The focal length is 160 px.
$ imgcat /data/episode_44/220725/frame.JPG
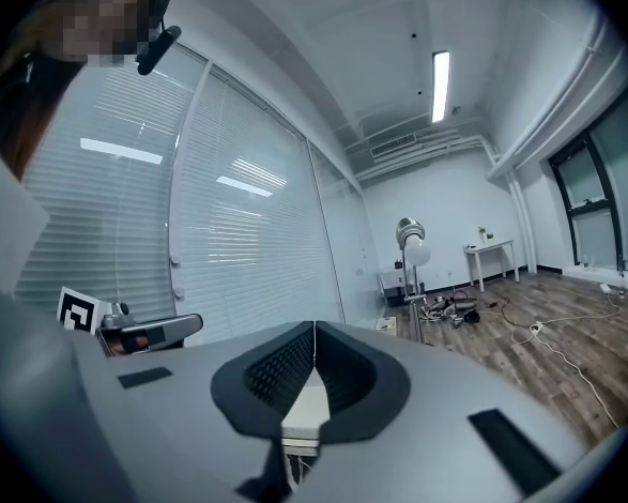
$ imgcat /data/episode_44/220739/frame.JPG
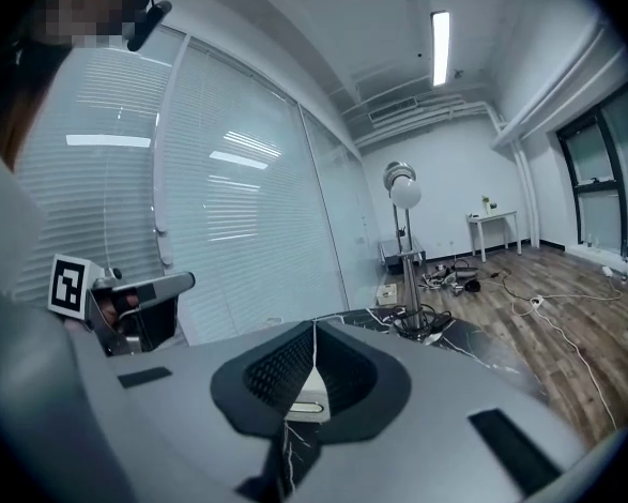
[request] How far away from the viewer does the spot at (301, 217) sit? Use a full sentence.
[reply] The distance between the lens and the spot at (301, 217) is 3.3 ft.
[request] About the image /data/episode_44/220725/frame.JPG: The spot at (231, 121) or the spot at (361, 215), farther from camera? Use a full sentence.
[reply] Of the pair the spot at (231, 121) and the spot at (361, 215), the one farther out is the spot at (361, 215).
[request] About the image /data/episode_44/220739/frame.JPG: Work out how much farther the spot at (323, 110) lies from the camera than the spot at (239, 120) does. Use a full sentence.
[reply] Measured from the camera, the spot at (323, 110) sits behind the spot at (239, 120) by 3.4 ft.
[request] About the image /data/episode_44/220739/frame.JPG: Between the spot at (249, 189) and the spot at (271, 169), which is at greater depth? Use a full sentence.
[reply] Seen from the camera, of the spot at (249, 189) and the spot at (271, 169) the further one is the spot at (271, 169).
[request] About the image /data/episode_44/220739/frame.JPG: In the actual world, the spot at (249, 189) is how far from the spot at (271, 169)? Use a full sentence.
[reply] distance from the spot at (249, 189) to the spot at (271, 169) is roughly 0.8 ft
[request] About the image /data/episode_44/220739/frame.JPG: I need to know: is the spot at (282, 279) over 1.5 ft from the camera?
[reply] Yes.
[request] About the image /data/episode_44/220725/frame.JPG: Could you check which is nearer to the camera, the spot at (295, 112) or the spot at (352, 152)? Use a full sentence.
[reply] In the comparison between the spot at (295, 112) and the spot at (352, 152), the closer to the camera is the spot at (295, 112).
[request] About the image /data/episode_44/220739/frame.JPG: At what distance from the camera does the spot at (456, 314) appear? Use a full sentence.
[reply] Along the camera's viewing axis, the spot at (456, 314) is 4.2 ft out.
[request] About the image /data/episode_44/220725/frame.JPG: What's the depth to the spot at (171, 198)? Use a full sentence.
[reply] Along the camera's viewing axis, the spot at (171, 198) is 1.3 ft out.
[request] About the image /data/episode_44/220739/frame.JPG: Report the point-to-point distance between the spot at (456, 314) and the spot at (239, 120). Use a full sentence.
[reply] The distance of the spot at (456, 314) from the spot at (239, 120) is about 7.8 ft.
